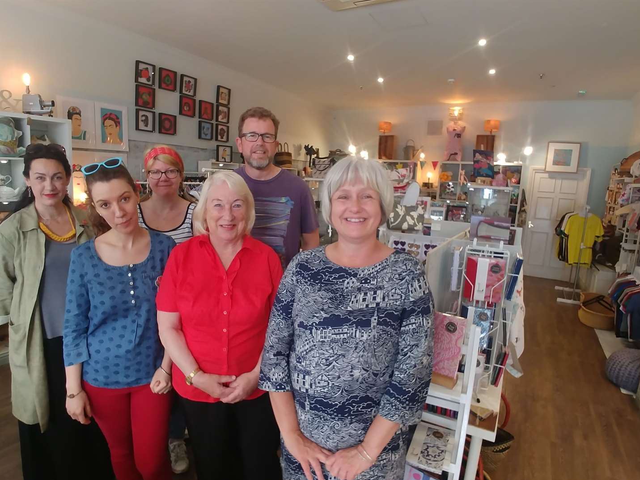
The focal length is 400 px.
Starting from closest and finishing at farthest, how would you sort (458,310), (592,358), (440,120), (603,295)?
(458,310) < (592,358) < (603,295) < (440,120)

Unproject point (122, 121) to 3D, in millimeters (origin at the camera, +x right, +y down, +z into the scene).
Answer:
(-2164, -1297, 4287)

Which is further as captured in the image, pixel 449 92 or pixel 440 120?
pixel 440 120

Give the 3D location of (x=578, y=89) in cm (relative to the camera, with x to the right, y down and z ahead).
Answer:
(387, -227, 636)

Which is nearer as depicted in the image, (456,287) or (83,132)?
(456,287)

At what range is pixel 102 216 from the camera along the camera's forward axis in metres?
1.58

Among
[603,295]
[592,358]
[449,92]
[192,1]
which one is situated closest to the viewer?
[192,1]

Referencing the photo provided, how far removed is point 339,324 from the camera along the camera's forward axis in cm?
114

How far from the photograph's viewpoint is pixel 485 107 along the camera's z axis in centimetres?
782

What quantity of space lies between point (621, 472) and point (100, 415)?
2.95 meters

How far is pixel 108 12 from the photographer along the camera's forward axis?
3.69 meters

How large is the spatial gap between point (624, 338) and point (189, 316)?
5093 mm

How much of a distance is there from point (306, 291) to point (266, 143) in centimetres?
85

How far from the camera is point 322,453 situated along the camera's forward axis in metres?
1.21

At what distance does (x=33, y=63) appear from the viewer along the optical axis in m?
3.47

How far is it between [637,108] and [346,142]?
499 centimetres

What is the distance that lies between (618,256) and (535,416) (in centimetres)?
392

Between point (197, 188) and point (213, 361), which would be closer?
point (213, 361)

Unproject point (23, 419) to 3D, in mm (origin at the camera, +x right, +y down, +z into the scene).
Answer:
(-1288, 779, 1671)

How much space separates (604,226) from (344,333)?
705 centimetres

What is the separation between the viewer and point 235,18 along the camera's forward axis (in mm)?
3782

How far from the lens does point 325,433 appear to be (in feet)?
3.96

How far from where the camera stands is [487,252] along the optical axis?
180cm
